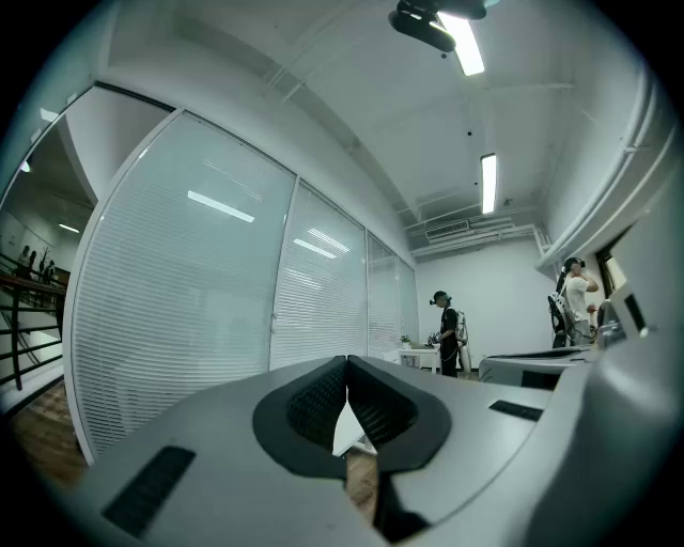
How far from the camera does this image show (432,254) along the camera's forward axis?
3.659 meters

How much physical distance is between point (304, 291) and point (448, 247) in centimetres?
329.4

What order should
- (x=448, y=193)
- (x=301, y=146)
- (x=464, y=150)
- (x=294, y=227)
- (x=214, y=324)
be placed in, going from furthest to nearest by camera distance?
(x=448, y=193) > (x=464, y=150) > (x=301, y=146) > (x=294, y=227) > (x=214, y=324)

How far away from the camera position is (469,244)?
2873 millimetres

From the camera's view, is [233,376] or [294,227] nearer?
[233,376]

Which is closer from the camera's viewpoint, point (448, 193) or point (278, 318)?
point (278, 318)

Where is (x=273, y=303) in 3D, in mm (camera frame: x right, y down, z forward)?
(-460, 190, 991)

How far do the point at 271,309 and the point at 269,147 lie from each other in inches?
53.17

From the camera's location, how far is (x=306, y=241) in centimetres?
129.1

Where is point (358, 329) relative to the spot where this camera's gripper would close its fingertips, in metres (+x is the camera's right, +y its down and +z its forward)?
(0.144, 0.513, 1.503)

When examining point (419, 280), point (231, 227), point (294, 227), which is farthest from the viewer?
point (419, 280)

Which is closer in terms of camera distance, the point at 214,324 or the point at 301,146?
the point at 214,324

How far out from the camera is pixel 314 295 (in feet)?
4.136

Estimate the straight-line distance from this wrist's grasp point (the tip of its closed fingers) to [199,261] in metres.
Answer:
0.986

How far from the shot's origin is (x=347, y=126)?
1613mm

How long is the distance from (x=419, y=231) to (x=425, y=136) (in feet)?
7.399

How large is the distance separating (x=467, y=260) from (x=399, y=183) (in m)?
2.370

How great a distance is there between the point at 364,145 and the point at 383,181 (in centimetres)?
90.4

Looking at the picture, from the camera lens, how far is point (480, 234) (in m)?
2.619

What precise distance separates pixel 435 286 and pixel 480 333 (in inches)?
55.19

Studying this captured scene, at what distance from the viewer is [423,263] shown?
12.134 ft

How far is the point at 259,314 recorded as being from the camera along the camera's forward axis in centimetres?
90.9

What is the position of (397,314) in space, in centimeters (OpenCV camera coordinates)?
(82.4, 61.9, 239.7)

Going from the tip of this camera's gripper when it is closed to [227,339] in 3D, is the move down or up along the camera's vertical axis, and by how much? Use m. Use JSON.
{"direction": "down", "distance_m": 0.301}

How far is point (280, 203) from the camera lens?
1.158 meters

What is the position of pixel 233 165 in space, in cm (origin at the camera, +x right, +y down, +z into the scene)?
(-78.0, -77.9, 87.9)

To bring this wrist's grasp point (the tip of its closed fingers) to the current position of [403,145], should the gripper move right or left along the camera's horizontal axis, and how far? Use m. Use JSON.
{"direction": "right", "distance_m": 0.812}
